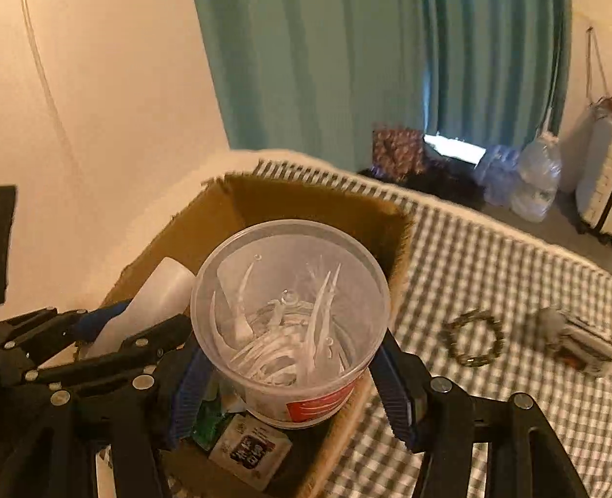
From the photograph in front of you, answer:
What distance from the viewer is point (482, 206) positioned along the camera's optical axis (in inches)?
50.40

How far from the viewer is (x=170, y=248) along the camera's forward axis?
285 millimetres

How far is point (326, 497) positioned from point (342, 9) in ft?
4.027

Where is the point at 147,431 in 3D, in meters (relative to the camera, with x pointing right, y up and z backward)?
(-0.036, -0.043, -0.053)

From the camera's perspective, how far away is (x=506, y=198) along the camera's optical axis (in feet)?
4.043

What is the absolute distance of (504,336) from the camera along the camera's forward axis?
0.947 feet

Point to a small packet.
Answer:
(586, 343)

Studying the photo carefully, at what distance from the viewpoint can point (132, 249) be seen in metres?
0.471

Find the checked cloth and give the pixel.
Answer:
(553,411)

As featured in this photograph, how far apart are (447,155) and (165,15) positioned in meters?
1.703

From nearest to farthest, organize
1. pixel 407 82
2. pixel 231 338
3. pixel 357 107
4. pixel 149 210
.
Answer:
pixel 231 338 < pixel 149 210 < pixel 357 107 < pixel 407 82

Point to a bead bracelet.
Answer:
(474, 338)

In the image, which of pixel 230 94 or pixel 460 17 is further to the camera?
pixel 460 17

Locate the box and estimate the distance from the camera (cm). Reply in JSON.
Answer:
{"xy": [342, 211], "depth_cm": 28.6}

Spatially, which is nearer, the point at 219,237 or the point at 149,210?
the point at 219,237

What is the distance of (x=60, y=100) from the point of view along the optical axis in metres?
0.310

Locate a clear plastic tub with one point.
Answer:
(288, 309)

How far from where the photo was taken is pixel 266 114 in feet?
2.544

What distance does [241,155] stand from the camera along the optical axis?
620 mm

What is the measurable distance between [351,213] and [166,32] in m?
0.482

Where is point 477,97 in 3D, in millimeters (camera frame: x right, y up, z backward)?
(1074, 925, -1473)

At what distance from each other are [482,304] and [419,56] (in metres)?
1.725
